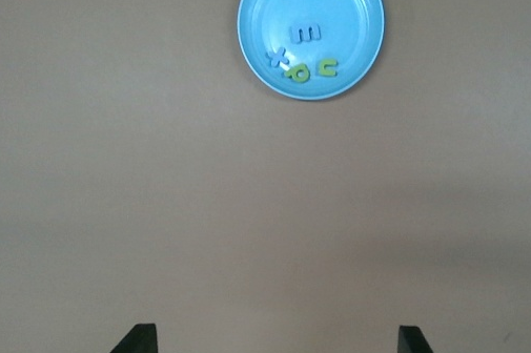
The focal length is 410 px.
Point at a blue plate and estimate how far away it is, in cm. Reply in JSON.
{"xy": [310, 22], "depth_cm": 57.0}
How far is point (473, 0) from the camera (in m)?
0.562
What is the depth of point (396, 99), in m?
0.586
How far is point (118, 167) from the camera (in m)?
0.615
